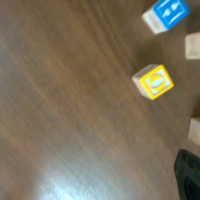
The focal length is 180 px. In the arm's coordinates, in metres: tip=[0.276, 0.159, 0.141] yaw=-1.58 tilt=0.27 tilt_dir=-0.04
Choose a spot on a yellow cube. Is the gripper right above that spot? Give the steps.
Yellow cube: at (153, 81)
Where the gripper would land: (73, 103)
Gap right in the picture ≈ 0.094 m
Gap up in the picture ≈ 0.034 m
Picture right, in the arm's axes = (cos(yaw), sin(yaw)) = (cos(-1.58), sin(-1.58)) = (-0.009, -1.000)
Picture up, in the arm's axes = (-sin(yaw), cos(yaw)) = (1.000, -0.009)
Move = gap right × picture right + gap up × picture up = 0.094 × (-0.009, -1.000) + 0.034 × (1.000, -0.009) = (0.033, -0.094) m
New position = tip + move = (0.276, 0.159) + (0.033, -0.094) = (0.309, 0.065) m
Distance to move = √(0.033² + (-0.094)²) = 0.100 m
Lined up (within 0.02 m)? 0.100 ≥ 0.02, so no
